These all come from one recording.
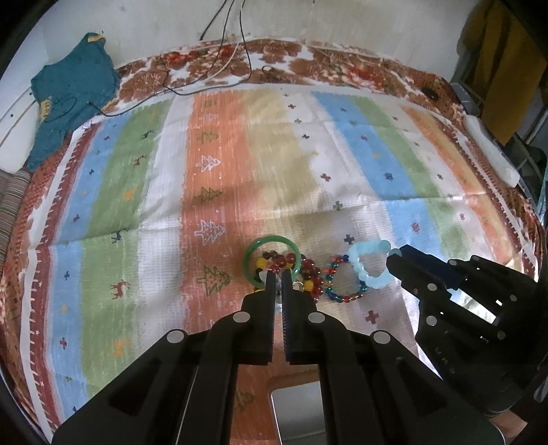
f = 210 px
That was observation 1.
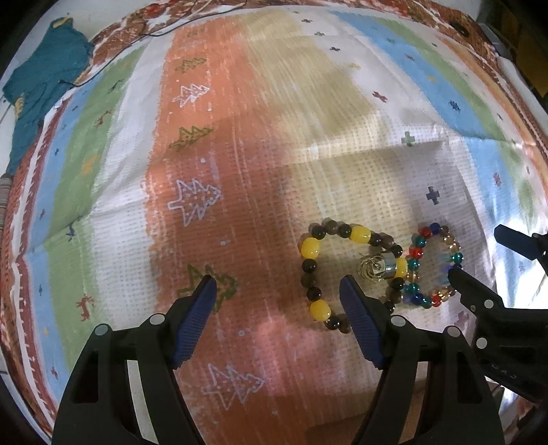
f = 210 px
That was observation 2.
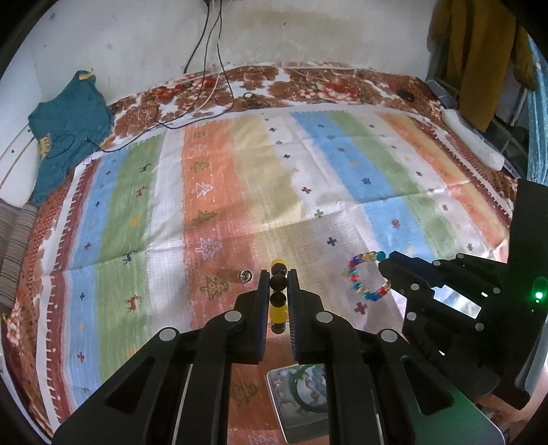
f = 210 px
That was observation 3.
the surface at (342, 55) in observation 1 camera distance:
60.9 centimeters
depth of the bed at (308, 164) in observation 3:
43.5 centimeters
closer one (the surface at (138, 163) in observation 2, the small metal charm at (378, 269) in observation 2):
the small metal charm at (378, 269) in observation 2
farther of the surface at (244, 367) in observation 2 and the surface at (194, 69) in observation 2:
the surface at (194, 69) in observation 2
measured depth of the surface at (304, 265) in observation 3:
30.8 centimeters
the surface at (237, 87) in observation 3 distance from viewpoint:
65.2 centimeters
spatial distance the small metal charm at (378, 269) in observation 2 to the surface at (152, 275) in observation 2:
15.8 centimeters
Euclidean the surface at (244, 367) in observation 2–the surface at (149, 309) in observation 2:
7.8 centimeters
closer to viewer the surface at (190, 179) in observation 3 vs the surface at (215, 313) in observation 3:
the surface at (215, 313) in observation 3
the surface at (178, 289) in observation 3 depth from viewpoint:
27.2 centimeters
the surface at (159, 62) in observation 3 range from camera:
57.8 centimeters
